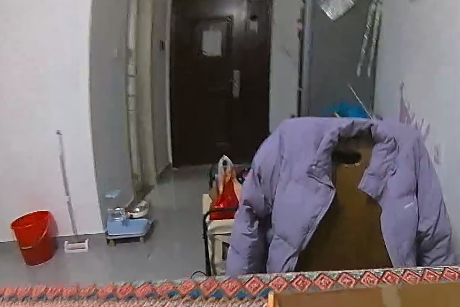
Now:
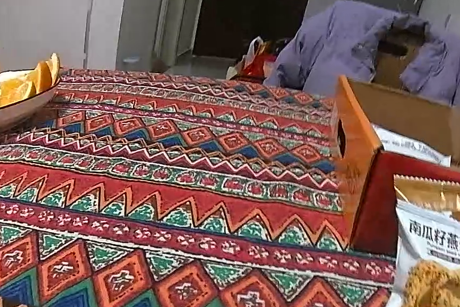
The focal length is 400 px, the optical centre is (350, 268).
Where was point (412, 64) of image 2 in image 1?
[368, 170]
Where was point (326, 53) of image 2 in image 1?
[284, 181]
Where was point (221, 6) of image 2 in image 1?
[189, 115]
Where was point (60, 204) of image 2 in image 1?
out of view
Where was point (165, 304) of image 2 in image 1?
out of view
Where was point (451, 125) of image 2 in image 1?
[386, 303]
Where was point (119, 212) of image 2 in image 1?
out of view
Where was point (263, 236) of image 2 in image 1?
out of view
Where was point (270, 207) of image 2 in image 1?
out of view
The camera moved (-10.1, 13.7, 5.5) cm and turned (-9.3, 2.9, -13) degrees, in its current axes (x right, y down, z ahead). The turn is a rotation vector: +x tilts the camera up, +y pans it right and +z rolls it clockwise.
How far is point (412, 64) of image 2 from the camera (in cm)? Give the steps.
Same point in image 1: (368, 170)
Lens distortion: too large to triangulate
Depth by eye ≈ 106.9 cm
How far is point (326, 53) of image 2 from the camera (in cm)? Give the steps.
Same point in image 1: (284, 181)
Lens distortion: too large to triangulate
Depth by eye ≈ 105.0 cm
